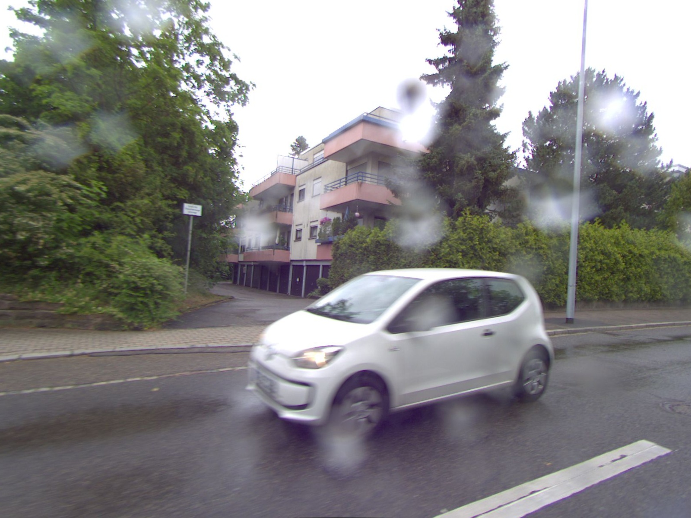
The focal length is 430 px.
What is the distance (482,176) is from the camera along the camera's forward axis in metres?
14.7

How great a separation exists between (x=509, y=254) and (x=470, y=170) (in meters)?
2.93

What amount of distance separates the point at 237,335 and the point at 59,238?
4.23 meters

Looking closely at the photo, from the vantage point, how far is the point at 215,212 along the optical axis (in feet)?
47.0

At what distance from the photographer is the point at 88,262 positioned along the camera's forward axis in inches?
345

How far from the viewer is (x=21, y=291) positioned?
8237 mm

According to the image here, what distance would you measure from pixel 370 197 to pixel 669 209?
14842 mm

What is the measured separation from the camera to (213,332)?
7991 mm

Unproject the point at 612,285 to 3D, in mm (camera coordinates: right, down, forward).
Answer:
(10678, 1009, 17055)

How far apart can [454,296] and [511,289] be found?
0.80 meters

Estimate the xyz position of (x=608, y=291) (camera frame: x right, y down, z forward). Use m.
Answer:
(10.48, 1.24, 16.97)

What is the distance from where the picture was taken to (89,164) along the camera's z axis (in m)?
9.46

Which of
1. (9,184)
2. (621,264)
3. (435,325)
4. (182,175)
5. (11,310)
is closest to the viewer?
(435,325)

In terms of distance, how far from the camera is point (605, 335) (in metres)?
9.63

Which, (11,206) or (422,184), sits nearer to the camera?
(11,206)

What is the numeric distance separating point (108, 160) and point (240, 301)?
535cm

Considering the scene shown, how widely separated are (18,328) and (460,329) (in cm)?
782

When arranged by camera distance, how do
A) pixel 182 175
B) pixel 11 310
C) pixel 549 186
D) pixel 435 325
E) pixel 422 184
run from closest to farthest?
pixel 435 325 → pixel 11 310 → pixel 182 175 → pixel 422 184 → pixel 549 186

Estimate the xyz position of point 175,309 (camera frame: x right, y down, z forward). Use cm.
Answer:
(-395, 113, 986)

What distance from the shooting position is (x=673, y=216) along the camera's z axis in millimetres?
21243

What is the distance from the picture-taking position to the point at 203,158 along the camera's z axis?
506 inches

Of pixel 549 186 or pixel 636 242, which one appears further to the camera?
pixel 549 186

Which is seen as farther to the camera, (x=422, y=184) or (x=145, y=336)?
(x=422, y=184)
